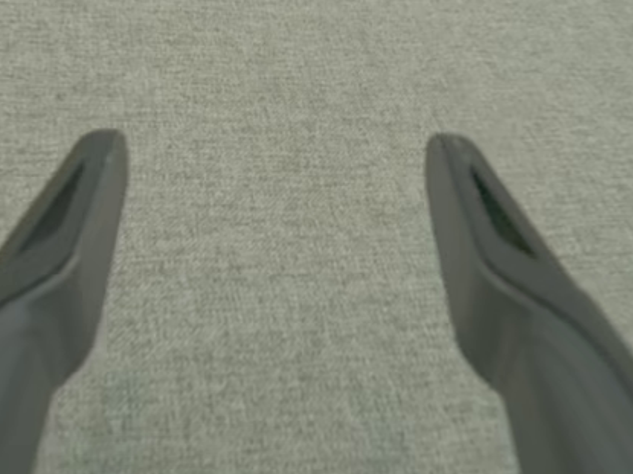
1. Tell me how far into the scene the point at (69, 302) sits, measured from the camera. [meters] Return JSON.
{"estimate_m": 0.081}
2. i need the depth for the point at (167, 51)
[meters] Return JSON.
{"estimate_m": 0.198}
3. i need the depth for the point at (278, 166)
[meters] Return JSON.
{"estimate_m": 0.182}
4. Could you work out the distance between the point at (438, 83) and the point at (69, 302), in meters? Return JSON.
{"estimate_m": 0.159}
